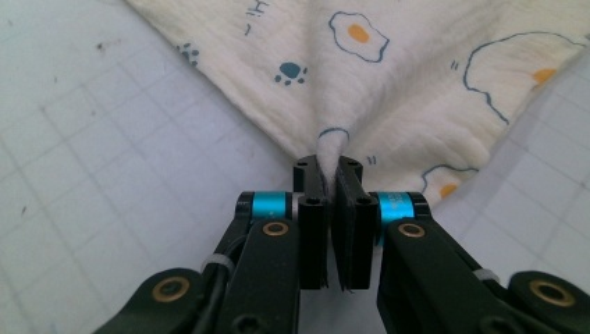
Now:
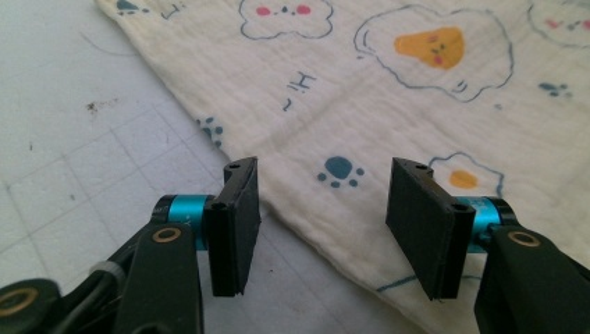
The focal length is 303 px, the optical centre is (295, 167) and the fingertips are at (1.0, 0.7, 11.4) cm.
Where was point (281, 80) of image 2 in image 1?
[241, 9]
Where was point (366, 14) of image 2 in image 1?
out of view
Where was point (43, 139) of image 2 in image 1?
[65, 74]
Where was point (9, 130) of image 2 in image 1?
[36, 68]
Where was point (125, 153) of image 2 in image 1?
[132, 80]
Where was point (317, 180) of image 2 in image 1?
[275, 81]
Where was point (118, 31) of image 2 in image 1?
out of view
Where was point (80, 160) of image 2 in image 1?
[95, 87]
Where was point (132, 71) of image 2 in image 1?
[128, 17]
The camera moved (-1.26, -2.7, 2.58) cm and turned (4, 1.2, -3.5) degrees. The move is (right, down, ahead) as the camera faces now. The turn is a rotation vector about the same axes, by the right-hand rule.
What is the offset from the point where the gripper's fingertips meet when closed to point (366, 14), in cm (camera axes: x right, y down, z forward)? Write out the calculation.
Match in image 1: out of view, so can't triangulate
Estimated depth: about 17.9 cm
Right of the camera = (x - centre x) * depth / focal length = (366 - 295) * 17.9 / 303 = 4.2 cm
Down from the camera = (y - centre y) * depth / focal length = (14 - 167) * 17.9 / 303 = -9.0 cm
Offset = (right, down, depth) - fingertips = (4.2, -9.0, 17.9) - (1.0, 0.7, 11.4) = (3.2, -9.7, 6.5) cm
Between the fingers? no
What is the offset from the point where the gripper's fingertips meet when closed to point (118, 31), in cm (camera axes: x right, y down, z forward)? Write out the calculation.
Match in image 1: out of view, so can't triangulate
Estimated depth: about 16.1 cm
Right of the camera = (x - centre x) * depth / focal length = (118 - 295) * 16.1 / 303 = -9.4 cm
Down from the camera = (y - centre y) * depth / focal length = (31 - 167) * 16.1 / 303 = -7.2 cm
Offset = (right, down, depth) - fingertips = (-9.4, -7.2, 16.1) - (1.0, 0.7, 11.4) = (-10.4, -7.9, 4.7) cm
Between the fingers? no
